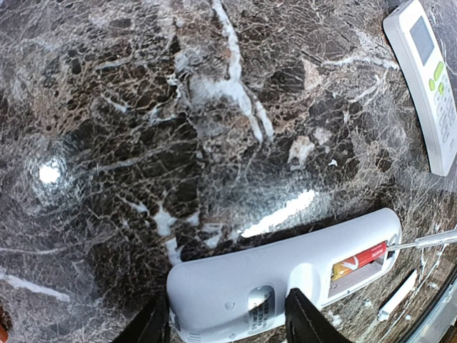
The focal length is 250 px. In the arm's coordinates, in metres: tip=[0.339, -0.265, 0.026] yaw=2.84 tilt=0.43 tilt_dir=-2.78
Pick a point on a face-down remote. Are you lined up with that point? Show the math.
Face-down remote: at (278, 276)
Spot straight below the gripper: (228, 302)
Gap right in the image ≈ 0.020 m
Gap up in the image ≈ 0.012 m
Image right, in the arm's axes = (cos(yaw), sin(yaw)) = (cos(2.84), sin(2.84)) = (-0.955, 0.297)
Image up, in the arm's axes = (-sin(yaw), cos(yaw)) = (-0.297, -0.955)
Move = gap right × image right + gap up × image up = 0.020 × (-0.955, 0.297) + 0.012 × (-0.297, -0.955) = (-0.023, -0.006) m
Target = tip + move = (0.339, -0.265) + (-0.023, -0.006) = (0.316, -0.271) m
Distance to move = √((-0.023)² + (-0.006)²) = 0.024 m
Lined up (within 0.02 m)? 0.024 ≥ 0.02, so no
